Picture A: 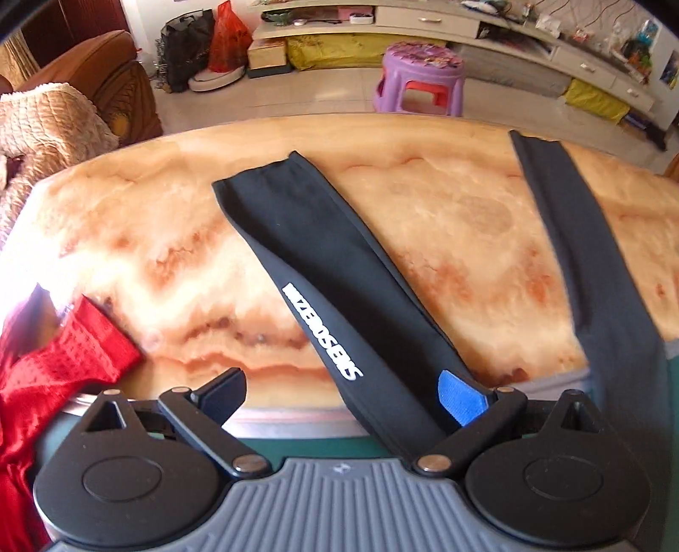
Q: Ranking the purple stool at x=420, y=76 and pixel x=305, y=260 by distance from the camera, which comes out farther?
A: the purple stool at x=420, y=76
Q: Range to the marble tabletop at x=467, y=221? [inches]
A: around 9.1 inches
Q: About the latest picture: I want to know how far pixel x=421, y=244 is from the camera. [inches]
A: around 8.7 inches
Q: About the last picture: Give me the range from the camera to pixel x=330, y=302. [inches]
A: around 7.3 inches
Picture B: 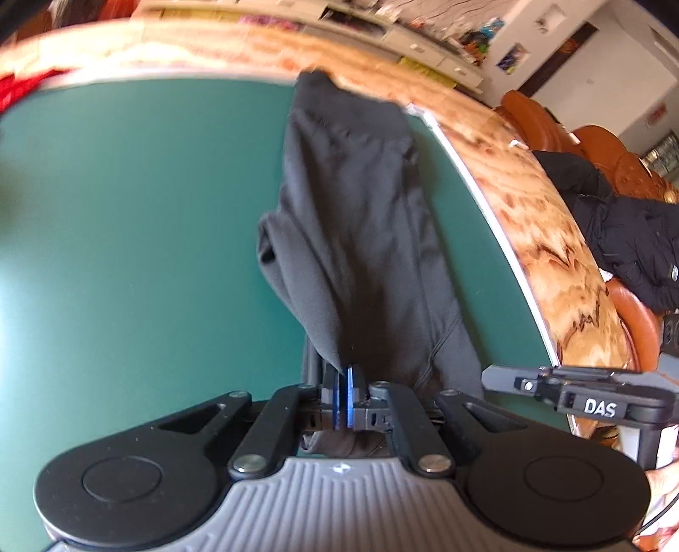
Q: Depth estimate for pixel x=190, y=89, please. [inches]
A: around 10.7 inches
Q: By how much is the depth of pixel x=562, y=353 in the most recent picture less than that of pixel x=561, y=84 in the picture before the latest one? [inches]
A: 30.5 inches
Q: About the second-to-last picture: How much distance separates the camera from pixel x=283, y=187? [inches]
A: around 9.6 inches
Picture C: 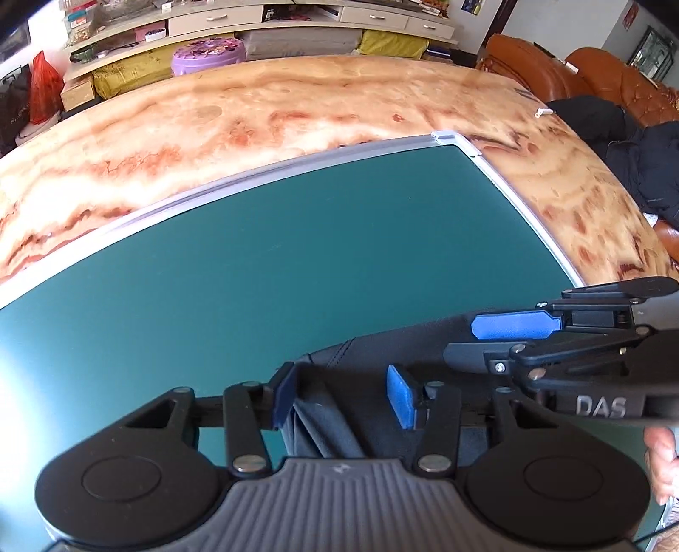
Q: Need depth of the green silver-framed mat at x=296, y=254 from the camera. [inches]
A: around 8.0 inches
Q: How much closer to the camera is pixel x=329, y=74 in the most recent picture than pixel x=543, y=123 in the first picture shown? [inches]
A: 28.4 inches
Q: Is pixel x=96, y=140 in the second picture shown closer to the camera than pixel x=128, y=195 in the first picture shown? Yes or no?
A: yes
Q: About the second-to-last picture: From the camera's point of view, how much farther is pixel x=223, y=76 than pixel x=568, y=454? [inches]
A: around 10.0 inches
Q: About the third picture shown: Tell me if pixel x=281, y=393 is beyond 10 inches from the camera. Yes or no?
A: no
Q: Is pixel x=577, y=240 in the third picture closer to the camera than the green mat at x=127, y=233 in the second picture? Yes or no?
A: no
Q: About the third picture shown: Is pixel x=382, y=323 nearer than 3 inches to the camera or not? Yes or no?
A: no
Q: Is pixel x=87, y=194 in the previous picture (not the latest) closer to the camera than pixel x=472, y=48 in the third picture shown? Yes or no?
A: yes
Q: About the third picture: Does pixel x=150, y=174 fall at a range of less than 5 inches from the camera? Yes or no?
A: no
